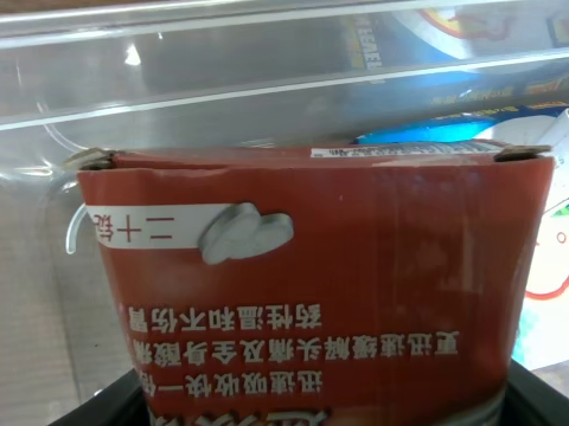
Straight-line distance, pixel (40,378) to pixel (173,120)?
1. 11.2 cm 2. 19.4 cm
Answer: 1. 11.2 cm
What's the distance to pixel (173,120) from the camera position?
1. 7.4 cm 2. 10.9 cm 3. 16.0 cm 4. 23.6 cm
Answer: 3. 16.0 cm
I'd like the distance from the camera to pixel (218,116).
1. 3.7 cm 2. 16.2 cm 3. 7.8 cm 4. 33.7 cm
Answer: 2. 16.2 cm
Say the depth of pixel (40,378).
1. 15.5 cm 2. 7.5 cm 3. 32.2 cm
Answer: 1. 15.5 cm
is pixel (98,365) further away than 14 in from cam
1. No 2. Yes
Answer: 1. No
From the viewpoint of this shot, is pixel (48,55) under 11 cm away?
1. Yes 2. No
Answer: 2. No
